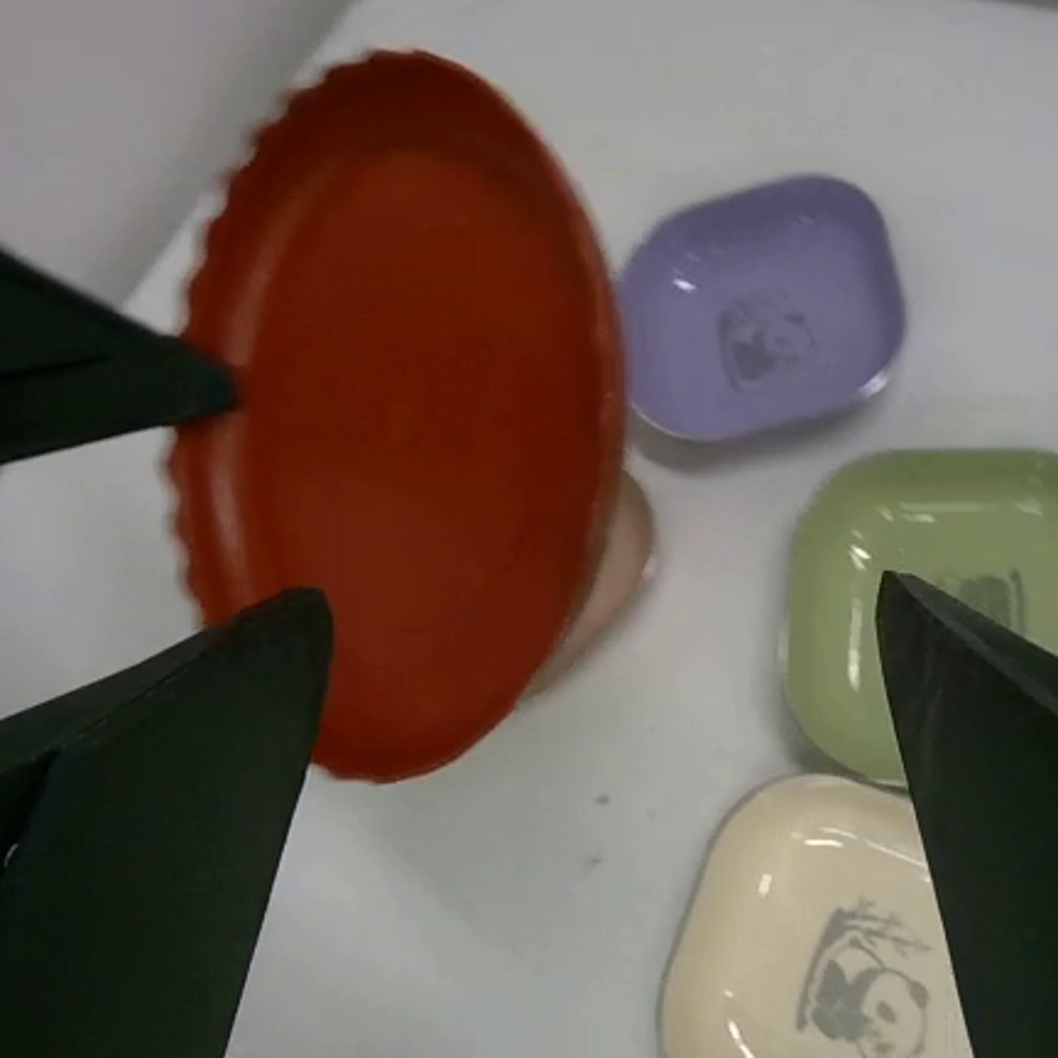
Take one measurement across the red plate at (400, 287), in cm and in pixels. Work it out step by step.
Real size ≈ 16.6 cm
Edge pixels: (363, 775), (437, 59)
Apparent size = √((437 - 363)² + (775 - 59)²) = 720 px
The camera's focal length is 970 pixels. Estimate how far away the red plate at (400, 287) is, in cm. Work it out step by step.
Depth = focal length × real size / apparent size = 970 × 16.6 / 720 = 22.4 cm
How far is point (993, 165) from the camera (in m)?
0.508
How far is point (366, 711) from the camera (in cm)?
23.8
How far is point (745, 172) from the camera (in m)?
0.563
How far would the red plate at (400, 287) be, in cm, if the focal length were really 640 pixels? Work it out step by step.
Depth = focal length × real size / apparent size = 640 × 16.6 / 720 = 14.8 cm
